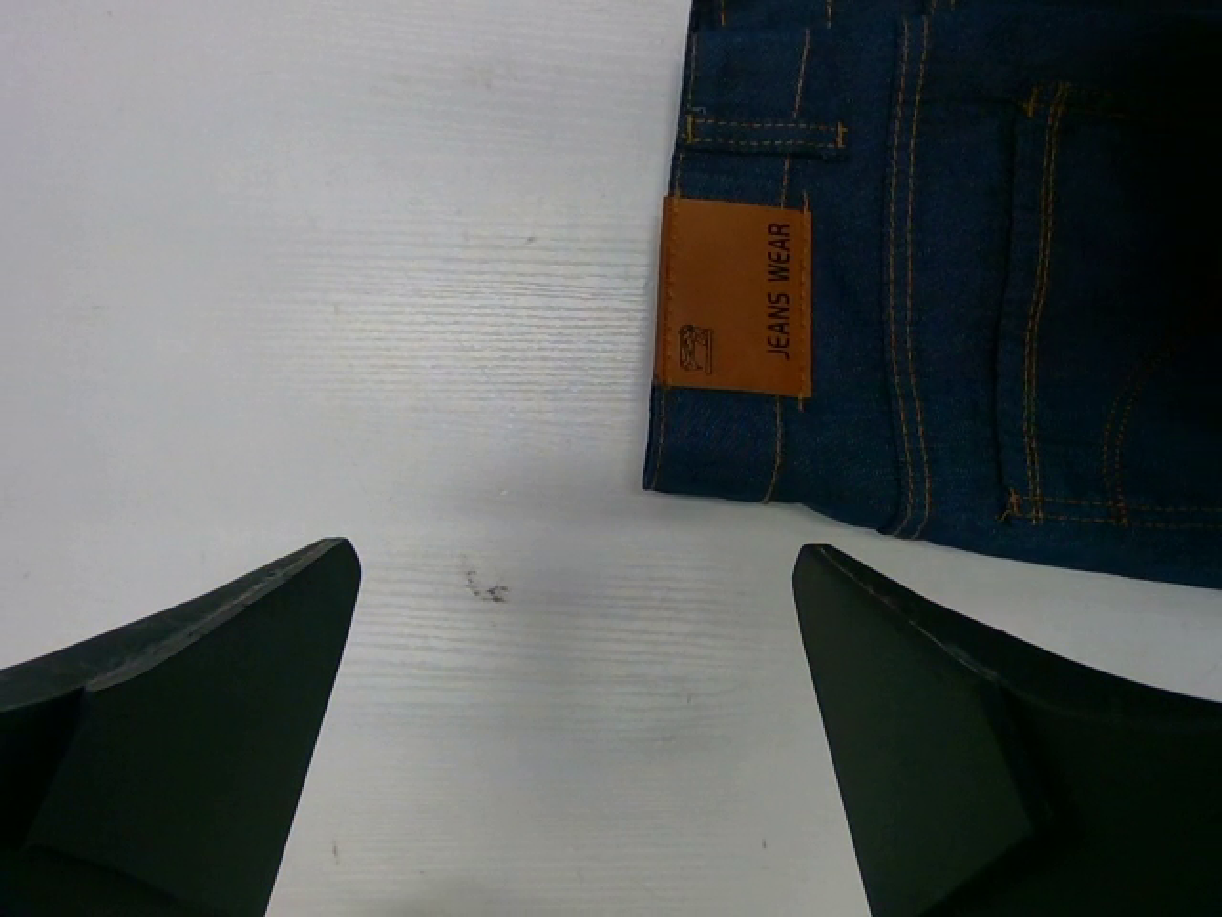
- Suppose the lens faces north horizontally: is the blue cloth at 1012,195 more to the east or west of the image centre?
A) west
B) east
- B)
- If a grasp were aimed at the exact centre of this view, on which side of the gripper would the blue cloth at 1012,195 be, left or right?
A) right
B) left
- A)
